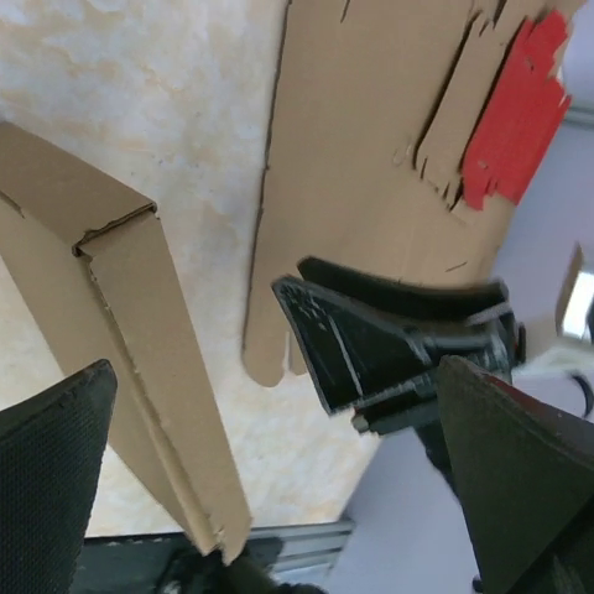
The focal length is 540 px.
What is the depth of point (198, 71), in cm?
31.8
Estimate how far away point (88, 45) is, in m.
0.27
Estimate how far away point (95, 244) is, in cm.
16.2
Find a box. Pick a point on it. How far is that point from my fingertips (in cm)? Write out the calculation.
Where the fingertips would meet: at (278, 366), depth ≈ 14.9 cm
Box: at (71, 223), depth ≈ 16.8 cm
Ahead = object depth - fingertip depth = 16.8 - 14.9 = 1.9 cm
Right of the fingertips ≈ -6.5 cm
Down from the fingertips ≈ -4.3 cm
Total distance = √(ahead² + right² + down²) = √(1.9² + (-6.5)² + (-4.3)²) = 8.0 cm
